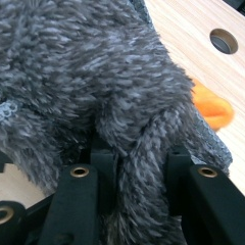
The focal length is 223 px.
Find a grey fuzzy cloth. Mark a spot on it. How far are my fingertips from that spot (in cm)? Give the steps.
Where the fingertips would meet: pixel (129, 135), depth ≈ 11.2 cm
Grey fuzzy cloth: pixel (74, 76), depth ≈ 7.2 cm
Ahead = object depth - fingertip depth = 7.2 - 11.2 = -4.0 cm
Right of the fingertips ≈ -2.1 cm
Down from the fingertips ≈ -2.1 cm
Distance = √(ahead² + right² + down²) = √((-4.0)² + (-2.1)² + (-2.1)²) = 5.0 cm
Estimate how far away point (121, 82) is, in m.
0.074
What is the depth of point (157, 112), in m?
0.078
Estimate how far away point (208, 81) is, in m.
0.309
